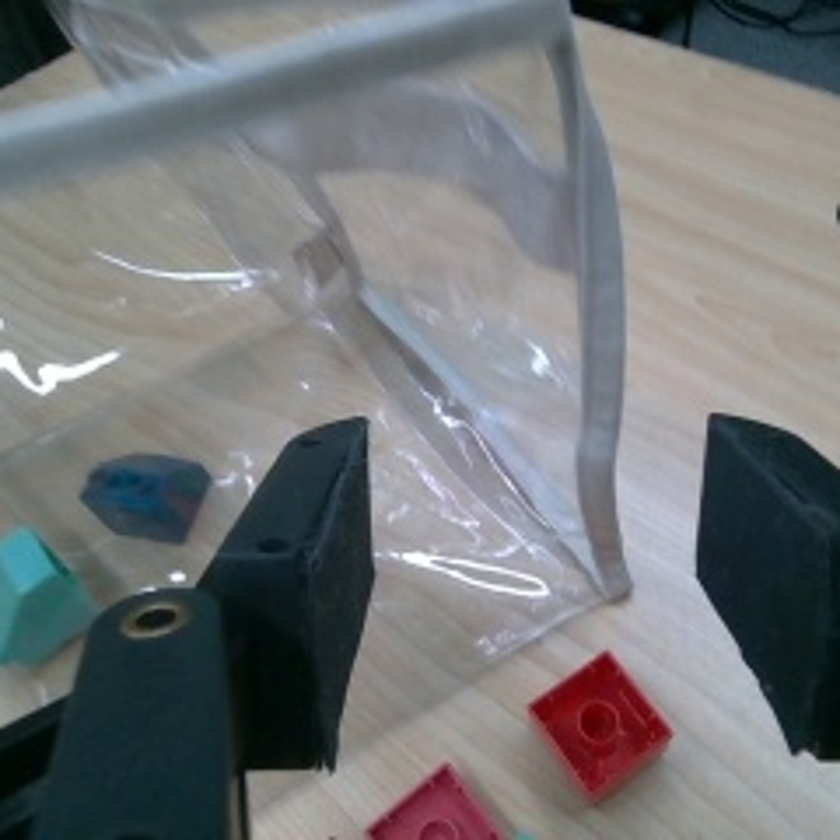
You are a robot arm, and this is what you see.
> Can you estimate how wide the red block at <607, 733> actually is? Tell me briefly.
The red block at <607, 733> has a width of 3.0 centimetres.
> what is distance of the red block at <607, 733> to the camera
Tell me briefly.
From the viewpoint of this photo, the red block at <607, 733> is 22.9 centimetres away.
